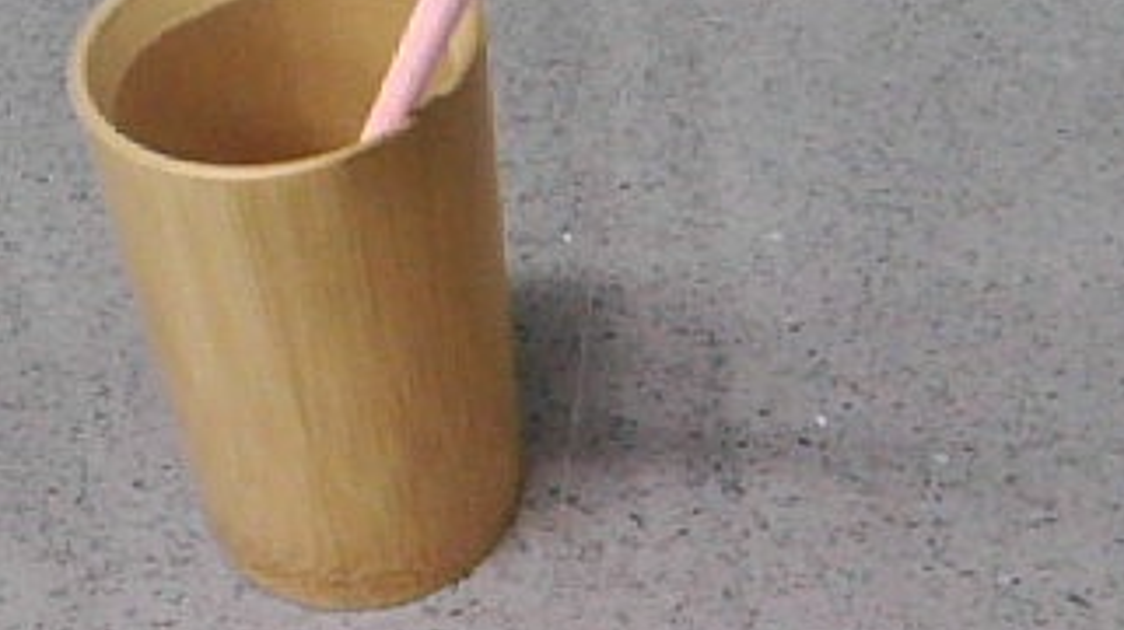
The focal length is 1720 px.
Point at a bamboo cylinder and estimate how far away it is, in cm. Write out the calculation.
Location: (316, 271)
Opposite edges: (148, 323), (498, 211)
Span in pixels = √((498 - 148)² + (323 - 211)²) = 367 px
Physical span ≈ 7.4 cm
Distance from the camera = focal length · physical span / span in pixels = 1720 · 7.4 / 367 = 34.7 cm
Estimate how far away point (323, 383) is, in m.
0.35
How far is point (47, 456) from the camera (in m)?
0.44
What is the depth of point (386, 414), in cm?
35.7
